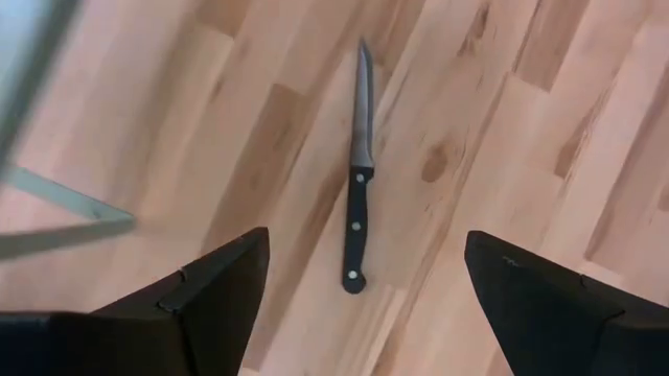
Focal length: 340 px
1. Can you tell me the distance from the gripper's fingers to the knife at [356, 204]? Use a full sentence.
Measured at the fingertips, my distance to the knife at [356, 204] is 167mm.
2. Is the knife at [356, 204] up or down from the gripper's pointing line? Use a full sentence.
For pointing at the knife at [356, 204], the required vertical shift in gripper coordinates is down.
